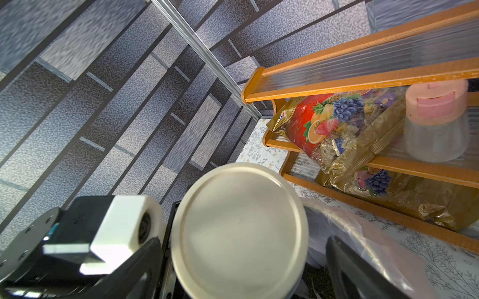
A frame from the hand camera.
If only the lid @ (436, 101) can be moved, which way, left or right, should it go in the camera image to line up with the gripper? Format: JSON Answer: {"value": "left"}
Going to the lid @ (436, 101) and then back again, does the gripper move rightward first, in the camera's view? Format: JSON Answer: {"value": "yes"}
